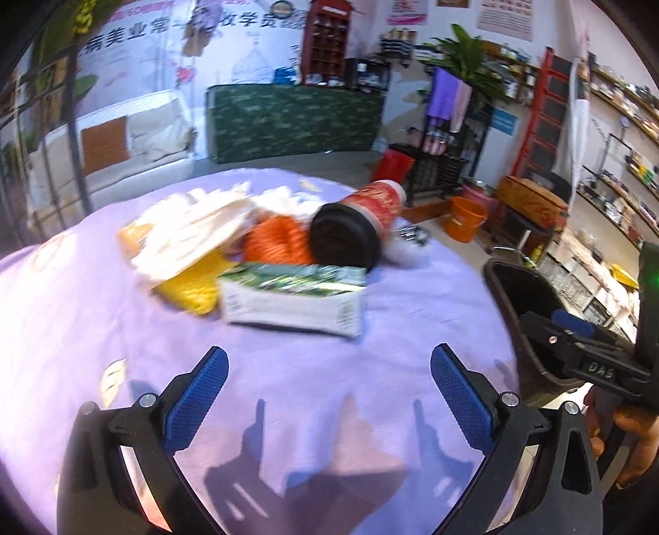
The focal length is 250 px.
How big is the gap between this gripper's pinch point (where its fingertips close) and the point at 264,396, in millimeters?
82

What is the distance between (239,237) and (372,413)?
0.22 m

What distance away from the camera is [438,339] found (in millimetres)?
226

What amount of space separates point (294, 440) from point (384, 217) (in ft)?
0.71

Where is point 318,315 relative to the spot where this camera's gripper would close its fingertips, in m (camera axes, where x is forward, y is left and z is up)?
(0.065, 0.009, 0.004)

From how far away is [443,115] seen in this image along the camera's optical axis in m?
1.25

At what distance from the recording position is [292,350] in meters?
0.20

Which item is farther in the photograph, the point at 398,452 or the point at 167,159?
the point at 167,159

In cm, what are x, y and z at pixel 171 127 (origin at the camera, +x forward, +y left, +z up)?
(110.6, 96.8, 90.1)

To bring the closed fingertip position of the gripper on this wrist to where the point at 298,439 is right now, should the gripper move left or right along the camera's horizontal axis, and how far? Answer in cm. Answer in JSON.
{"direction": "left", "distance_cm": 2.2}

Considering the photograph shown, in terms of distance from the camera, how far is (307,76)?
206.8cm

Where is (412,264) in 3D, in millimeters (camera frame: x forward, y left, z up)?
(298, -99, 15)

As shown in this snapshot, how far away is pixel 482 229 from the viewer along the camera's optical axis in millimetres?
1934

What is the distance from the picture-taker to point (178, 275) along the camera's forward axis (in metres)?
0.22

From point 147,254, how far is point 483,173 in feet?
8.41

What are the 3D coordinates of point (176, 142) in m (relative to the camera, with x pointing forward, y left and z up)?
(1.065, 0.860, 0.747)

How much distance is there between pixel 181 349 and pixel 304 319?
0.12m

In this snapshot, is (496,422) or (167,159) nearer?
(496,422)

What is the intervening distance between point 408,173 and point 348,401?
1.73 meters

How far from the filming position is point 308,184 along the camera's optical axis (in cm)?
44.8

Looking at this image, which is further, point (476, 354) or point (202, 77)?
point (202, 77)

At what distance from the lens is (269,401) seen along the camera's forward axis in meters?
0.17

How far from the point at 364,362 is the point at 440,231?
1767mm

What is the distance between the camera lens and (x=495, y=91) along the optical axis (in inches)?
50.19

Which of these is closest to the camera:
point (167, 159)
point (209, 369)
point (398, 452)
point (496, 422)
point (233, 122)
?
point (496, 422)

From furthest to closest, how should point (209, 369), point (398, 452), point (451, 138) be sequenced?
1. point (451, 138)
2. point (398, 452)
3. point (209, 369)

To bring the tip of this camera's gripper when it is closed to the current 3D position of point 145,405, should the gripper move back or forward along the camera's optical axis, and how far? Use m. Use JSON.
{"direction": "back", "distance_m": 0.074}
